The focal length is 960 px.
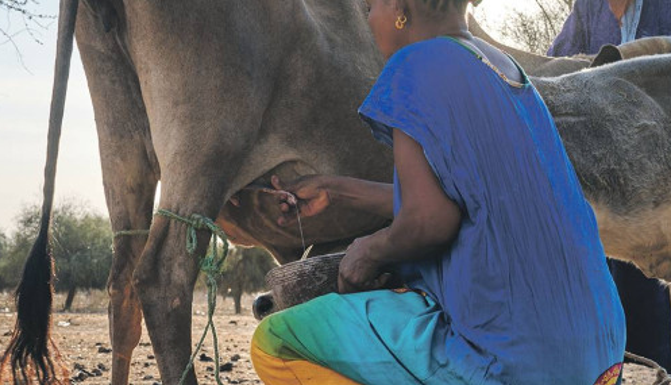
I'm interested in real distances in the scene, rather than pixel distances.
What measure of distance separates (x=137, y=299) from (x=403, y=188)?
2086mm

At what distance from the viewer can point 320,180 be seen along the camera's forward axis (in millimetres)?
3401

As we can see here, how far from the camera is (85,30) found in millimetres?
4625

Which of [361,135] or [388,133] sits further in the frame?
[361,135]

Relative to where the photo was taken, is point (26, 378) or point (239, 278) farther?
point (239, 278)

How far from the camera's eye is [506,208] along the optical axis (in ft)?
9.08

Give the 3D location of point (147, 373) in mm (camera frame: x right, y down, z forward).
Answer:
(-1668, 1610, 8667)

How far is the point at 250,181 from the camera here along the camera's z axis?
443 cm

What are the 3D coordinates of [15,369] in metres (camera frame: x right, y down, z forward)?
(-1.42, 0.78, 4.34)

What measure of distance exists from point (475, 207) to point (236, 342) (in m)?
10.6

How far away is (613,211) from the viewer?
4.81 m

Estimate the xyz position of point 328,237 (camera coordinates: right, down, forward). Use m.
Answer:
(-0.03, 0.20, 4.34)

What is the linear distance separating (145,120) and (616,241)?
249 centimetres

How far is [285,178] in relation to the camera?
179 inches

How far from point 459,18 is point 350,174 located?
1.64m

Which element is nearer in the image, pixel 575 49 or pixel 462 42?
pixel 462 42

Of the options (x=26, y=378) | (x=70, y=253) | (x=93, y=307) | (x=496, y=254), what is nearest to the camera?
(x=496, y=254)

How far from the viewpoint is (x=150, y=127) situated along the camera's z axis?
4538 mm

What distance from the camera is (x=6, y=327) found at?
56.4ft

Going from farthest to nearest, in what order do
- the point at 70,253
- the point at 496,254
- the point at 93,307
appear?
the point at 70,253
the point at 93,307
the point at 496,254

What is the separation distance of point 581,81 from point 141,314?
2454 millimetres

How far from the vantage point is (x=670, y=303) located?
21.0 ft

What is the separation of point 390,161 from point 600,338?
205cm
